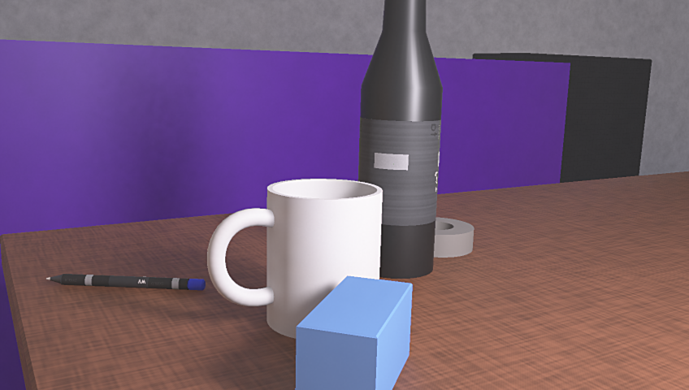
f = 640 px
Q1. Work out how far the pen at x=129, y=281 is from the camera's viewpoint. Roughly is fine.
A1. 17 inches

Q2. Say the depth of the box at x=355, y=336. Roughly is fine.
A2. 11 inches

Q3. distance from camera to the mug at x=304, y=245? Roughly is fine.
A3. 14 inches

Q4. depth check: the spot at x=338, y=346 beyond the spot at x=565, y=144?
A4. no

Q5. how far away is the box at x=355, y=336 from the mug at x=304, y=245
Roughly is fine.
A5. 4 inches

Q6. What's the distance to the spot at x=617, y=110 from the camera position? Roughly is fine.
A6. 89 inches

